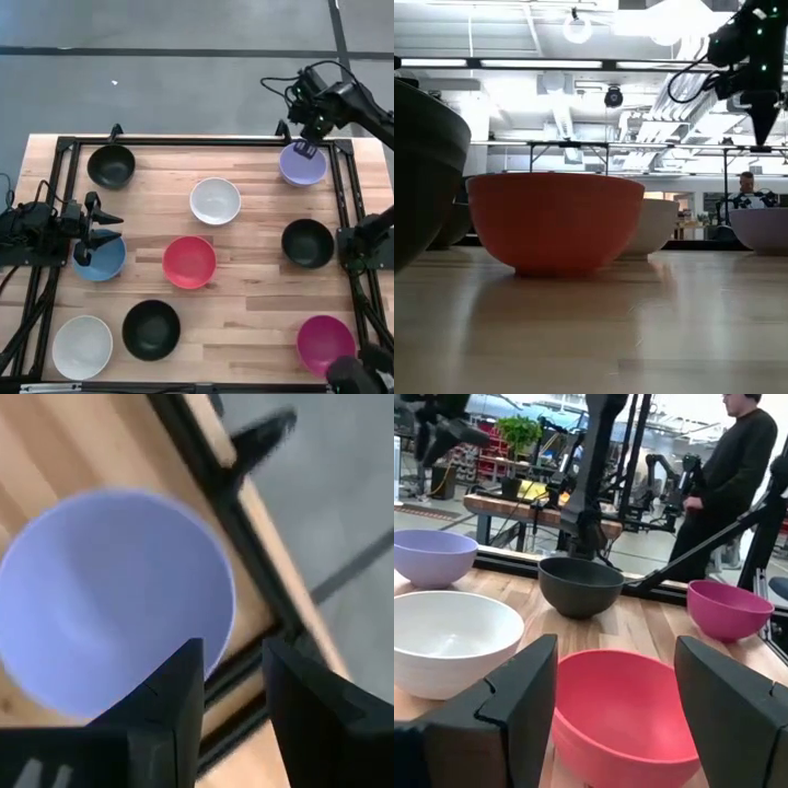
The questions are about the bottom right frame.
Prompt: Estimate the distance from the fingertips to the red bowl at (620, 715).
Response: 11.3 in.

